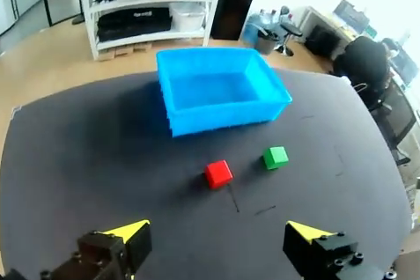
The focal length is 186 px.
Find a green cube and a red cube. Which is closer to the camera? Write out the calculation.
Green cube: at (275, 157), depth: about 30.3 cm
Red cube: at (217, 173), depth: about 26.5 cm
Compare the depths: 26.5 < 30.3
Closer: red cube
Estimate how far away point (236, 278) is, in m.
0.226
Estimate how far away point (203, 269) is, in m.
0.224
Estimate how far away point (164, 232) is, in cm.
23.7
